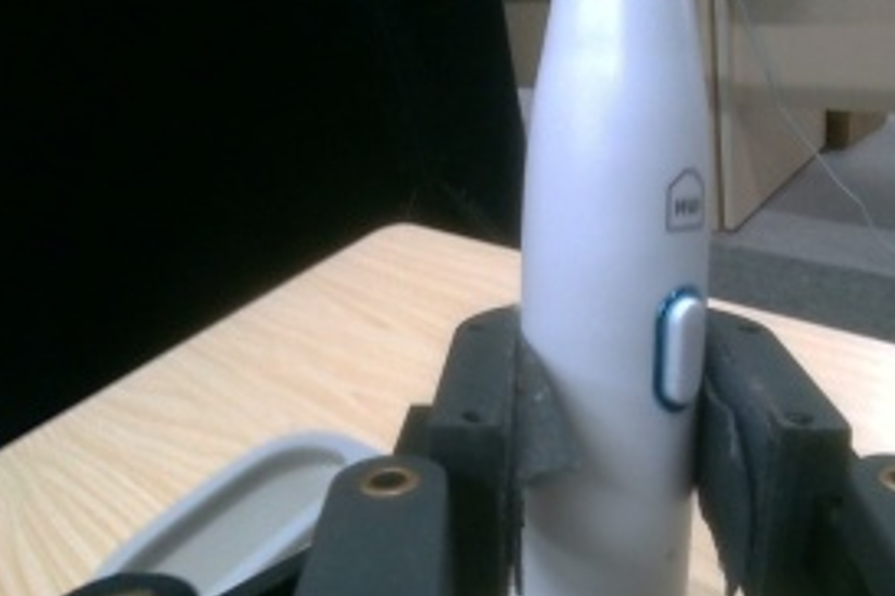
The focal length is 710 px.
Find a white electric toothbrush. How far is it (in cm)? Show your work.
Location: (614, 234)
Edges: (523, 314), (703, 320)
Apparent span = √((703 - 523)² + (320 - 314)²) = 180 px
Physical span ≈ 2.3 cm
Depth = focal length × physical span / apparent span = 710 × 2.3 / 180 = 9.1 cm
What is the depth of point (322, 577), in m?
0.06
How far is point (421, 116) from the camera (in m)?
1.16
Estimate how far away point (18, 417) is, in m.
0.78
